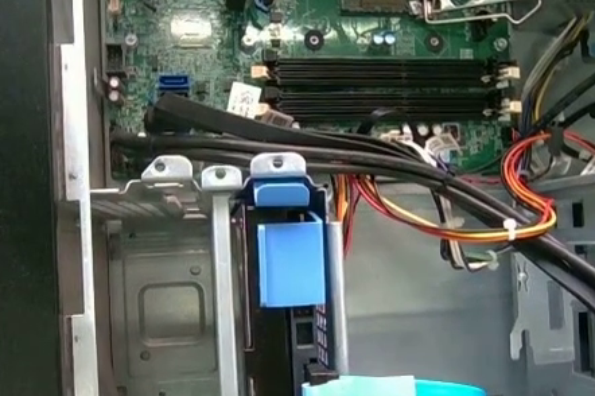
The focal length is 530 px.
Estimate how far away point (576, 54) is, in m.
0.346
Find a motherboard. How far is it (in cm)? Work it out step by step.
Position in the image: (280, 0)
Opposite edges: (104, 35), (508, 35)
Size in pixels = 508 − 104 = 404 px
Physical size ≈ 24.3 cm
Depth = focal length × physical size ÷ size in pixels = 530 × 24.3 ÷ 404 = 31.9 cm
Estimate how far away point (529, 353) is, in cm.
28.8
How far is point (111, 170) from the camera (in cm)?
29.4
